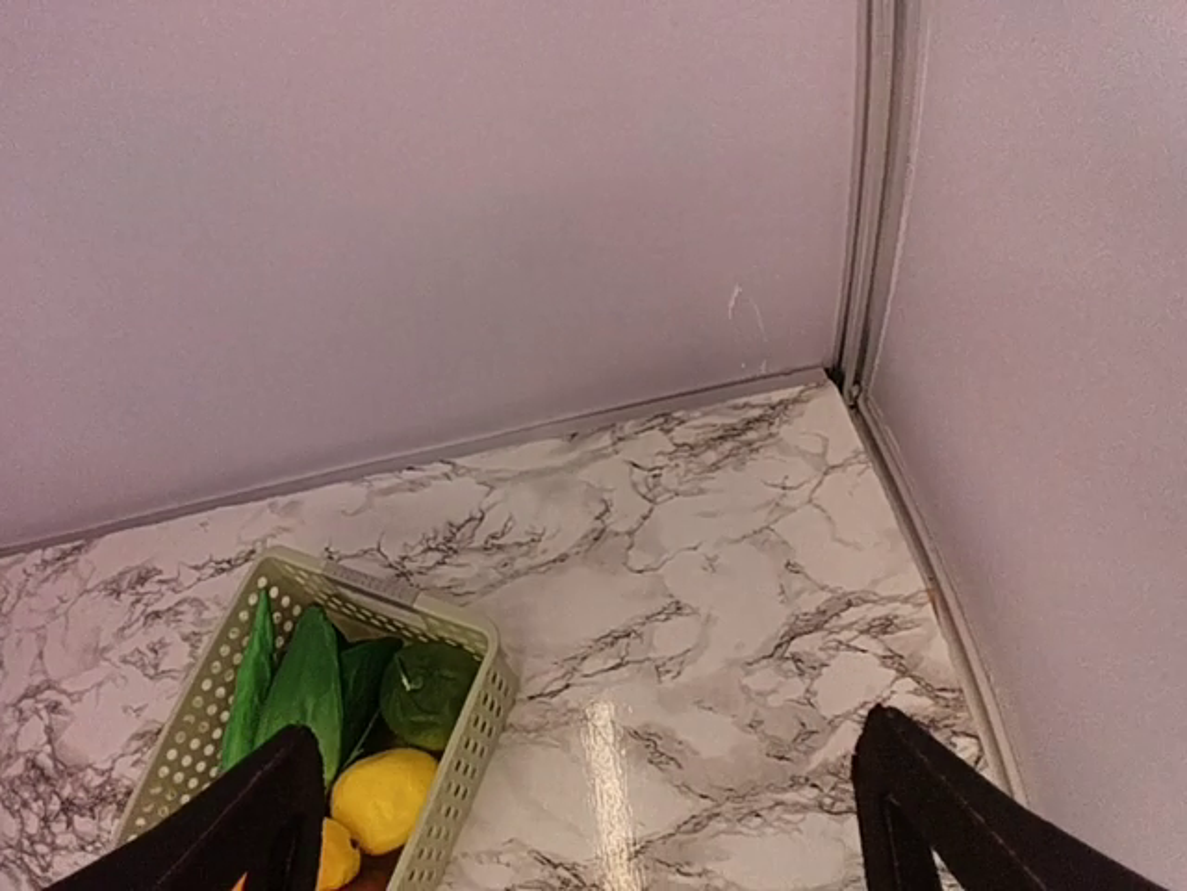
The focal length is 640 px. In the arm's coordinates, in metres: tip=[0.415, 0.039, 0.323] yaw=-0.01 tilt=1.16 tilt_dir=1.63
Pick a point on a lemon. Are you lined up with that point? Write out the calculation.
Lemon: at (381, 793)
Spot straight below the gripper: (672, 852)
Error right in the picture: about -0.167 m
Error up in the picture: about 0.032 m
Picture right, in the arm's axes = (cos(yaw), sin(yaw)) = (cos(-0.01), sin(-0.01)) = (1.000, -0.010)
Picture up, in the arm's axes = (-sin(yaw), cos(yaw)) = (0.010, 1.000)
Move = error right * picture right + error up * picture up = -0.167 * (1.000, -0.010) + 0.032 * (0.010, 1.000) = (-0.167, 0.034) m
Goal = tip + move = (0.415, 0.039) + (-0.167, 0.034) = (0.248, 0.073) m
Length of the move = sqrt((-0.167)^2 + 0.034^2) = 0.170 m
Lined up (within 0.02 m)? 0.170 >= 0.02, so no
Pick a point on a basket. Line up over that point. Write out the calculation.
Basket: at (368, 607)
Spot straight below the gripper: (672, 852)
Error right in the picture: about -0.190 m
Error up in the picture: about 0.157 m
Picture right, in the arm's axes = (cos(yaw), sin(yaw)) = (cos(-0.01), sin(-0.01)) = (1.000, -0.010)
Picture up, in the arm's axes = (-sin(yaw), cos(yaw)) = (0.010, 1.000)
Move = error right * picture right + error up * picture up = -0.190 * (1.000, -0.010) + 0.157 * (0.010, 1.000) = (-0.188, 0.159) m
Goal = tip + move = (0.415, 0.039) + (-0.188, 0.159) = (0.227, 0.198) m
Length of the move = sqrt((-0.188)^2 + 0.159^2) = 0.246 m
Lined up before moving (within 0.02 m)? 0.246 >= 0.02, so no
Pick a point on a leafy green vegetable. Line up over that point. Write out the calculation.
Leafy green vegetable: at (306, 685)
Spot straight below the gripper: (672, 852)
Error right in the picture: about -0.220 m
Error up in the picture: about 0.096 m
Picture right, in the arm's axes = (cos(yaw), sin(yaw)) = (cos(-0.01), sin(-0.01)) = (1.000, -0.010)
Picture up, in the arm's axes = (-sin(yaw), cos(yaw)) = (0.010, 1.000)
Move = error right * picture right + error up * picture up = -0.220 * (1.000, -0.010) + 0.096 * (0.010, 1.000) = (-0.219, 0.098) m
Goal = tip + move = (0.415, 0.039) + (-0.219, 0.098) = (0.196, 0.137) m
Length of the move = sqrt((-0.219)^2 + 0.098^2) = 0.240 m
Lined up before moving (within 0.02 m)? 0.240 >= 0.02, so no
